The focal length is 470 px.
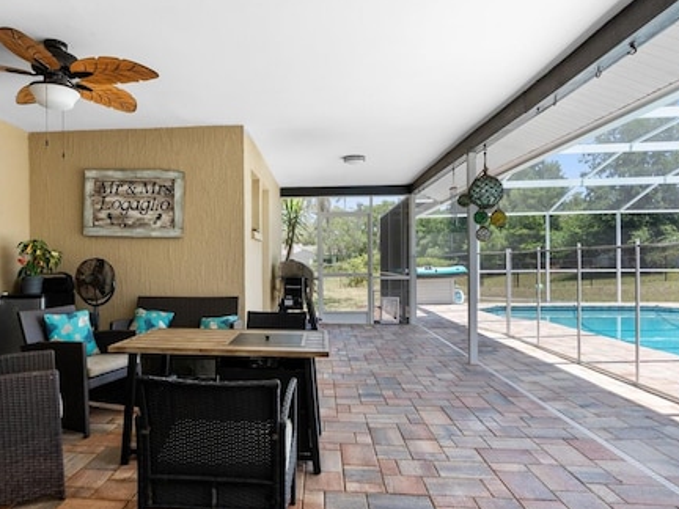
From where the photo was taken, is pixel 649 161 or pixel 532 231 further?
pixel 532 231

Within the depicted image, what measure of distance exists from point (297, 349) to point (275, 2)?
5.80ft

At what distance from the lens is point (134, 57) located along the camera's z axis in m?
2.97

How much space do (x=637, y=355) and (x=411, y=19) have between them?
355cm

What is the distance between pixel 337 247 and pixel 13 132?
5.21 m

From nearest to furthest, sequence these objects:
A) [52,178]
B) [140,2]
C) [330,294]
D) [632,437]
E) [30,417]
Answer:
[30,417] → [140,2] → [632,437] → [52,178] → [330,294]

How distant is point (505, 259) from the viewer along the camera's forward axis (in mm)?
7040

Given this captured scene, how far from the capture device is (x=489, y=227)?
540 centimetres

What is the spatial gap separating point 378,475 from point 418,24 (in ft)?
8.10

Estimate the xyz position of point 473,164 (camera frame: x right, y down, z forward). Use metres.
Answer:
(1.41, -0.97, 5.41)

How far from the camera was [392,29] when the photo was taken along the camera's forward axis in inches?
111

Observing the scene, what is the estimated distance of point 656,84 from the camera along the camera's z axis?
12.2ft

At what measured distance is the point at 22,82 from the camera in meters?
3.27

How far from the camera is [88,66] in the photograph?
7.94 feet

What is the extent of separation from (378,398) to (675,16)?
294 cm

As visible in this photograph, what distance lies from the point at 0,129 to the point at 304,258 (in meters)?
5.08

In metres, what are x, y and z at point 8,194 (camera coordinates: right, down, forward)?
(-3.21, -0.59, 4.21)

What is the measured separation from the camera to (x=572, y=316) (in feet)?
20.6

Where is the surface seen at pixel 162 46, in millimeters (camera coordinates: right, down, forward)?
(-1107, -1294, 2845)

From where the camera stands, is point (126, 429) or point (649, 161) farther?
point (649, 161)

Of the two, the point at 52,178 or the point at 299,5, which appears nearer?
the point at 299,5

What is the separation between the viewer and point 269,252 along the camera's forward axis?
6.83 meters

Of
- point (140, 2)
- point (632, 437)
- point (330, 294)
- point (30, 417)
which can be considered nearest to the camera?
point (30, 417)
